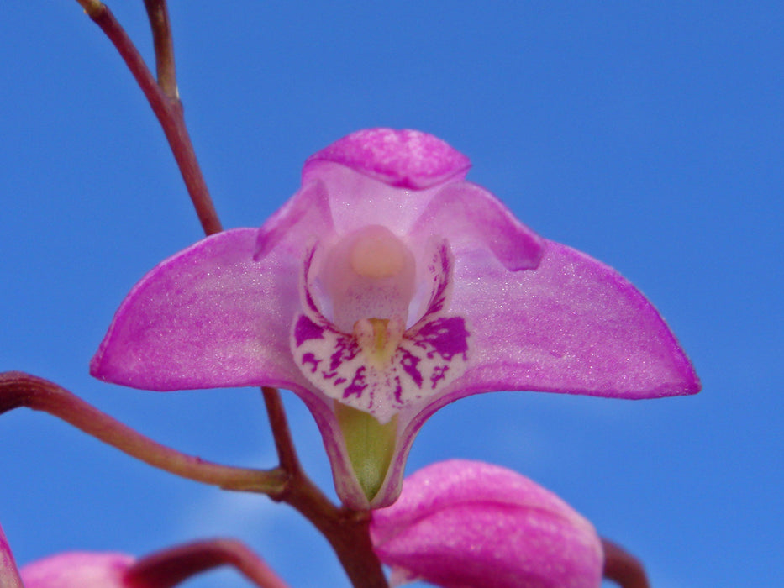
The pink orchid flower at (389, 309) is at a depth of 0.057 meters.
